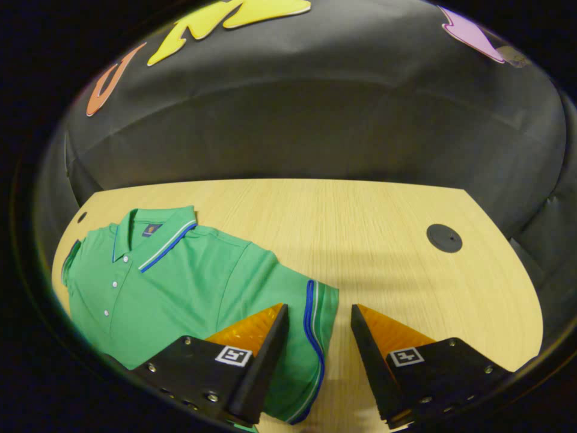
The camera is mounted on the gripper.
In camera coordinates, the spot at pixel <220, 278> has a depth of 0.18 metres.
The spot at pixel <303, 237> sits 0.22 metres from the camera.
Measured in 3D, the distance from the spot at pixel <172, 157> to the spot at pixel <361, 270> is 0.42 metres.
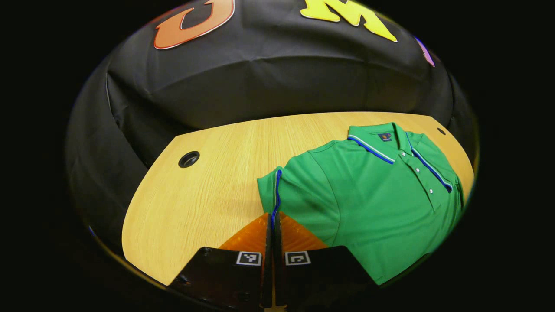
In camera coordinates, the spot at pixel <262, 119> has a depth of 0.34 metres.
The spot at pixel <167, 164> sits 0.24 metres from the camera.
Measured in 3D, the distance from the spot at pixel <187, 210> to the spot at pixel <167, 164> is 0.17 metres.
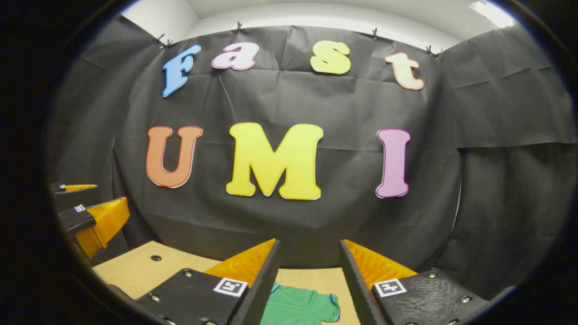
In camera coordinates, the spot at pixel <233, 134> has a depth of 0.66 metres.
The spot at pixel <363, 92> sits 0.66 metres from the camera.
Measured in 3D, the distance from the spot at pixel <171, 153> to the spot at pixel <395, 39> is 1.51 metres.
